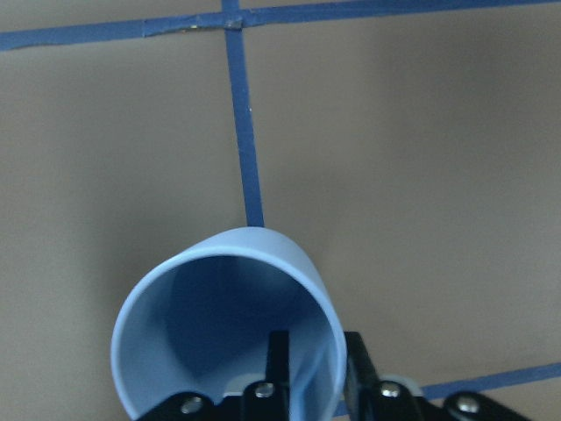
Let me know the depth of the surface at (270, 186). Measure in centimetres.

24.0

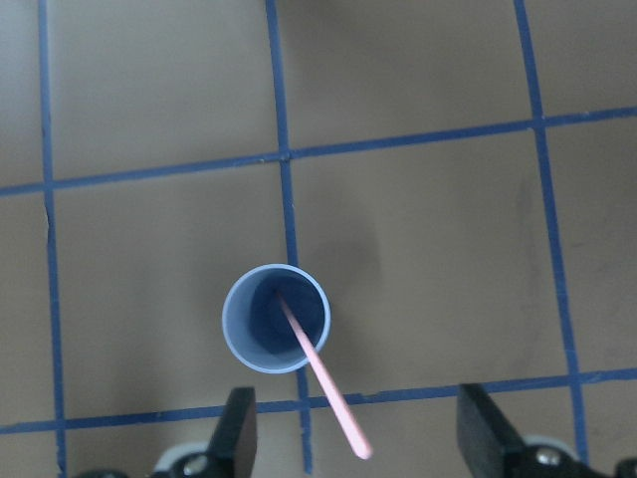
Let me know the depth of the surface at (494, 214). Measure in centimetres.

42.8

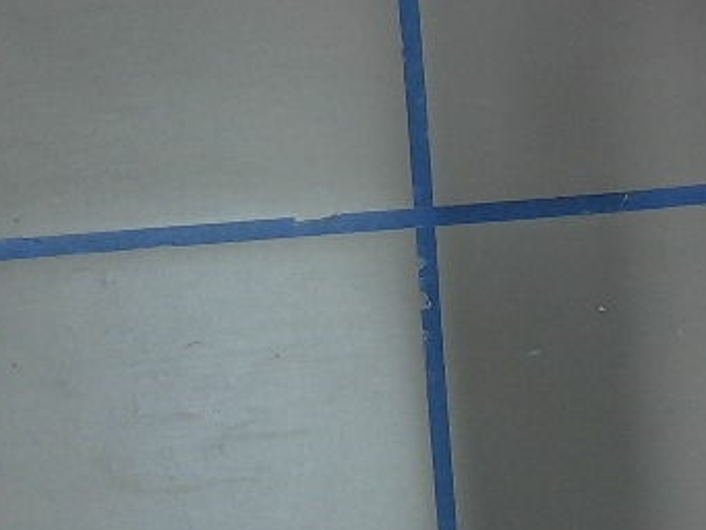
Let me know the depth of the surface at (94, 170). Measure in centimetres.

47.8

